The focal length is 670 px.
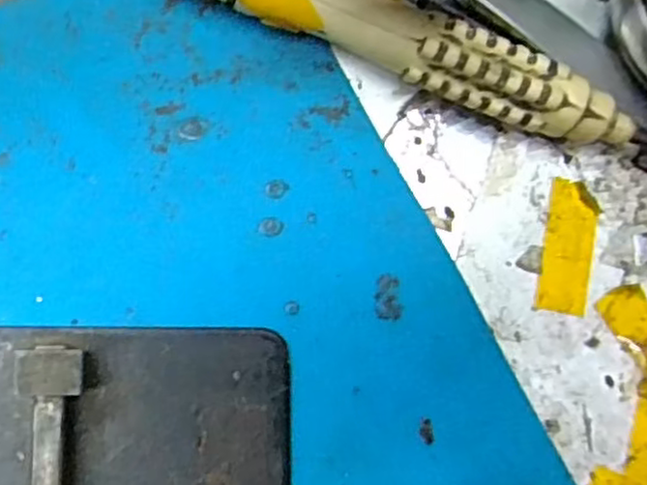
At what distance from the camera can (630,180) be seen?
0.468 ft

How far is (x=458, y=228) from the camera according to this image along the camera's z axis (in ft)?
0.434

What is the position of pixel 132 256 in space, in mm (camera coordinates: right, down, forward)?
(-34, 2, 115)

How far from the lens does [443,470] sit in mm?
123

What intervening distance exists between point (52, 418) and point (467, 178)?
8.7 cm

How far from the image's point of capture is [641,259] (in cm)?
14.1

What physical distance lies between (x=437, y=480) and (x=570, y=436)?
2.8 cm

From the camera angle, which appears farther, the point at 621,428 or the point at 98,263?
the point at 621,428

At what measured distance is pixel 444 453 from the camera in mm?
123

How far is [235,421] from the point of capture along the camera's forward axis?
0.114 metres

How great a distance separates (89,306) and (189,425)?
0.027 meters

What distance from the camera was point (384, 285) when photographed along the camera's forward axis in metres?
0.125

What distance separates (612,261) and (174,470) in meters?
0.092

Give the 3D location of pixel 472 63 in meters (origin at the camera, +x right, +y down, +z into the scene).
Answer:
(0.025, -0.031, 0.123)

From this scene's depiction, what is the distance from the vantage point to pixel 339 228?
0.124 m

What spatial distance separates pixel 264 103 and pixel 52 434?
0.069 meters

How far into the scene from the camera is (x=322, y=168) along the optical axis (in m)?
0.125

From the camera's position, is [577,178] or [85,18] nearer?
[85,18]

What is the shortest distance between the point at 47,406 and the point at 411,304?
0.066m

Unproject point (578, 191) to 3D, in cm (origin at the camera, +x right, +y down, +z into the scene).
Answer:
(4.8, -1.0, 14.0)
